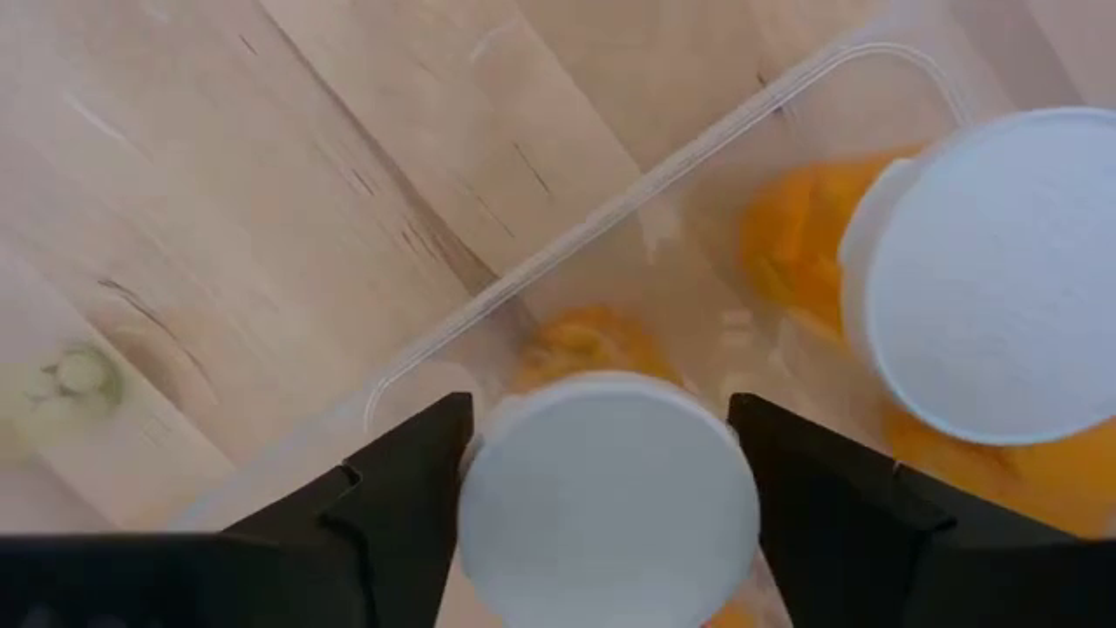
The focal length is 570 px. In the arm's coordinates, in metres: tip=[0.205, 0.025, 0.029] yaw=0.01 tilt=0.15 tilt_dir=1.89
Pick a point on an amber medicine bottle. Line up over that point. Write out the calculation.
Amber medicine bottle: at (611, 525)
Going straight down, the gripper lands at: (609, 414)
Error right in the picture ≈ -0.001 m
Error up in the picture ≈ -0.008 m
Picture right, in the arm's axes = (cos(yaw), sin(yaw)) = (cos(0.01), sin(0.01)) = (1.000, 0.010)
Picture up, in the arm's axes = (-sin(yaw), cos(yaw)) = (-0.010, 1.000)
Move = error right * picture right + error up * picture up = -0.001 * (1.000, 0.010) + (-0.008) * (-0.010, 1.000) = (-0.001, -0.008) m
Goal = tip + move = (0.205, 0.025) + (-0.001, -0.008) = (0.204, 0.017) m
Distance to move = sqrt((-0.001)^2 + (-0.008)^2) = 0.008 m
Lined up before the move (within 0.02 m)? 0.008 < 0.02, so yes
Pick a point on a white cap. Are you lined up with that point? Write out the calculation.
White cap: at (1003, 262)
Going straight down, the gripper lands at: (609, 414)
Error right in the picture ≈ 0.050 m
Error up in the picture ≈ 0.032 m
Picture right, in the arm's axes = (cos(yaw), sin(yaw)) = (cos(0.01), sin(0.01)) = (1.000, 0.010)
Picture up, in the arm's axes = (-sin(yaw), cos(yaw)) = (-0.010, 1.000)
Move = error right * picture right + error up * picture up = 0.050 * (1.000, 0.010) + 0.032 * (-0.010, 1.000) = (0.050, 0.033) m
Goal = tip + move = (0.205, 0.025) + (0.050, 0.033) = (0.255, 0.058) m
Distance to move = sqrt(0.050^2 + 0.033^2) = 0.060 m
Lined up (within 0.02 m)? 0.060 >= 0.02, so no
